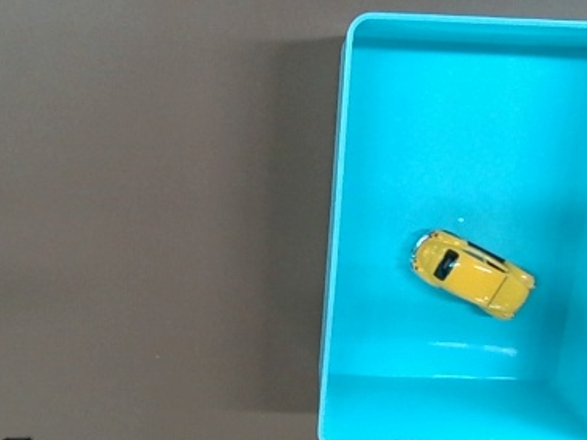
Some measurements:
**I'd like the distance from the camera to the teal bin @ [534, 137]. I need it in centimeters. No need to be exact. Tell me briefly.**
From the lens, the teal bin @ [534, 137] is about 51 centimeters away.

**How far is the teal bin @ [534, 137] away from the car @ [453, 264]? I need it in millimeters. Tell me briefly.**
A string stretched from the teal bin @ [534, 137] to the car @ [453, 264] would measure 126 millimeters.

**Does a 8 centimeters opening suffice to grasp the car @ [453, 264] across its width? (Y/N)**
Y

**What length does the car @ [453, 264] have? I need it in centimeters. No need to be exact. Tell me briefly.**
The object referred to as the car @ [453, 264] is roughly 10 centimeters long.

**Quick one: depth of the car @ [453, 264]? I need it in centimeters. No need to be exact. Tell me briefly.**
From the lens, the car @ [453, 264] is about 50 centimeters away.

